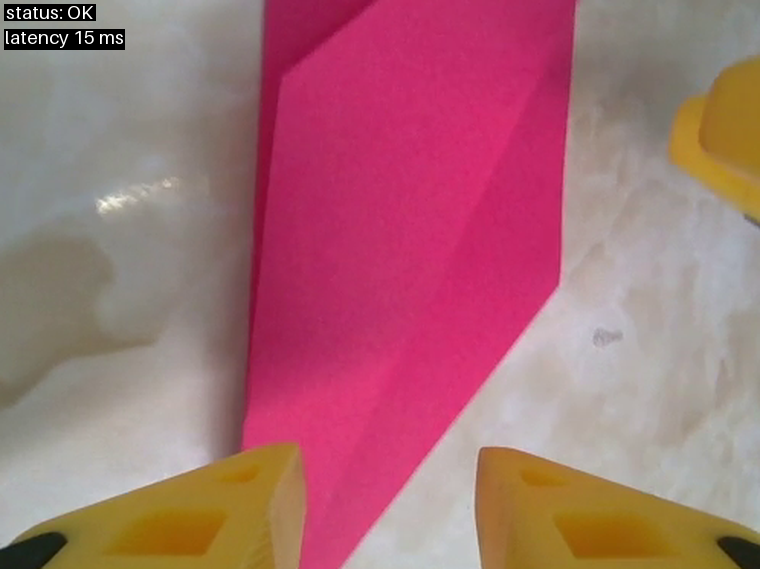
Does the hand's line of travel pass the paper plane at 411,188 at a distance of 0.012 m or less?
nope
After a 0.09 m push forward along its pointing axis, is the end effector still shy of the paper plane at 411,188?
nope
